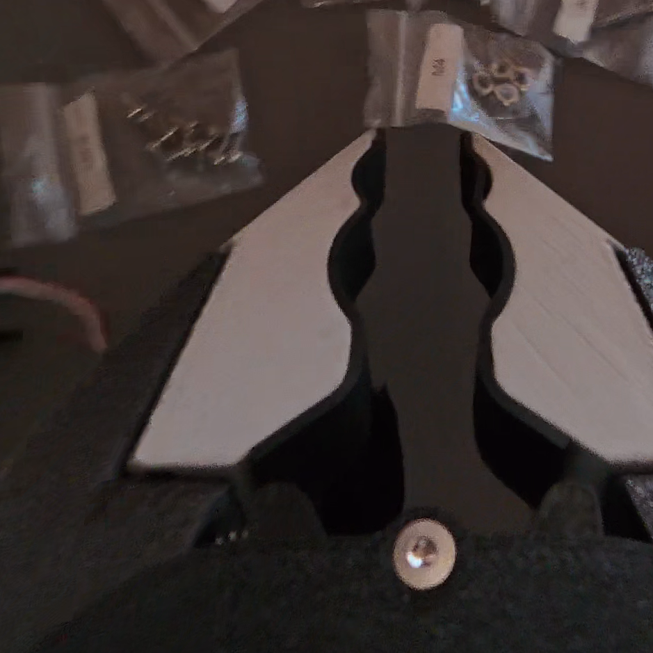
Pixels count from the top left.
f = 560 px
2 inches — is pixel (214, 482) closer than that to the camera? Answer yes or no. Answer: No.
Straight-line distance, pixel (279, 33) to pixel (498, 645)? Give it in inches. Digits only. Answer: 6
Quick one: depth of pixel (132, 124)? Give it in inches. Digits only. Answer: 6
